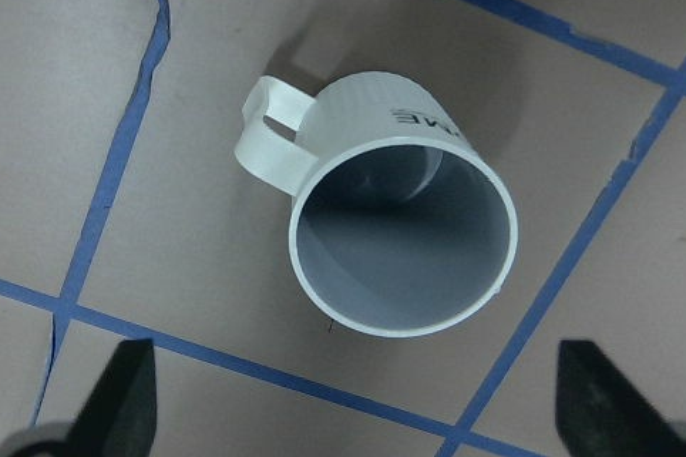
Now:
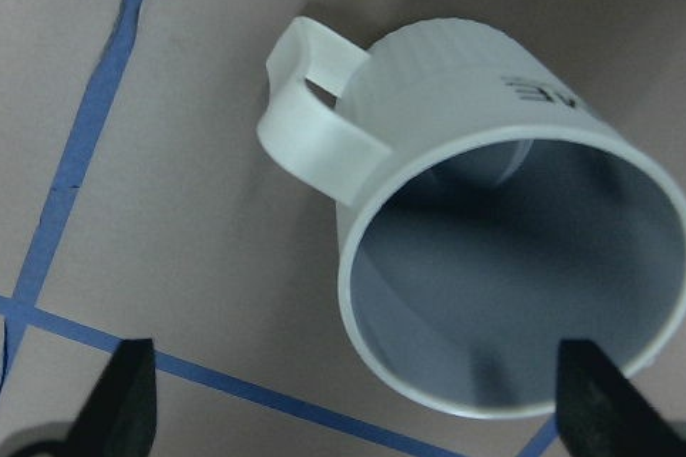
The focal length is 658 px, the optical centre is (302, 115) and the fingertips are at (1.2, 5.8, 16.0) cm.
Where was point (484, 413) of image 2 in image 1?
[392, 332]
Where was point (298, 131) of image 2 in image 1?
[259, 151]
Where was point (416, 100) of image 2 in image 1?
[339, 122]
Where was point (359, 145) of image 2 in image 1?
[299, 157]
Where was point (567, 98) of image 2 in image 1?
[431, 121]
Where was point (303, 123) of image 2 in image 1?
[262, 145]
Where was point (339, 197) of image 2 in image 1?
[288, 191]
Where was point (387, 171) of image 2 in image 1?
[314, 171]
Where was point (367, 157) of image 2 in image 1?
[303, 163]
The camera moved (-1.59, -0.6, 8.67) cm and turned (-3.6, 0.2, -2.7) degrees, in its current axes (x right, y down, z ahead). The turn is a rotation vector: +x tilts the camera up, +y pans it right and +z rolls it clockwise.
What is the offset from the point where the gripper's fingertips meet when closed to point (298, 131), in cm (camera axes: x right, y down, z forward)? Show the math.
Same point in image 1: (259, 151)
Lens distortion: small
With the camera's turn undone = (259, 151) rotated by (3.6, -0.2, 2.7) degrees = (256, 108)
Shift in x = 256 - 298 = -42 px
Pixels from centre = 256 - 302 = -46 px
Depth = (focal length * move right - pixels from centre * move ahead) / shift = (658 * (-1.59) - (-46) * 8.67) / (-42) = (-1046.22 - (-398.82)) / (-42) = -647.4 / (-42) = 15.4 cm
Right of the camera = (x - centre x) * depth / focal length = (298 - 302) * 15.4 / 658 = -0.1 cm
Down from the camera = (y - centre y) * depth / focal length = (131 - 115) * 15.4 / 658 = 0.4 cm
Offset = (right, down, depth) - fingertips = (-0.1, 0.4, 15.4) - (1.2, 5.8, 16.0) = (-1.3, -5.4, -0.6) cm
Would the fingertips close on that exact spot? no
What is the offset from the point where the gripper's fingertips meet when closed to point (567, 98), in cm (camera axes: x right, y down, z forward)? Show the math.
Same point in image 1: (431, 121)
Lens distortion: small
With the camera's turn undone = (431, 121) rotated by (3.6, -0.2, 2.7) degrees = (429, 86)
Shift in x = 429 - 567 = -138 px
Pixels from centre = 429 - 302 = 127 px
Depth = (focal length * move right - pixels from centre * move ahead) / shift = (658 * (-1.59) - 127 * 8.67) / (-138) = (-1046.22 - 1101.09) / (-138) = -2147.31 / (-138) = 15.6 cm
Right of the camera = (x - centre x) * depth / focal length = (567 - 302) * 15.6 / 658 = 6.3 cm
Down from the camera = (y - centre y) * depth / focal length = (98 - 115) * 15.6 / 658 = -0.4 cm
Offset = (right, down, depth) - fingertips = (6.3, -0.4, 15.6) - (1.2, 5.8, 16.0) = (5.1, -6.2, -0.4) cm
Would the fingertips close on that exact spot? no
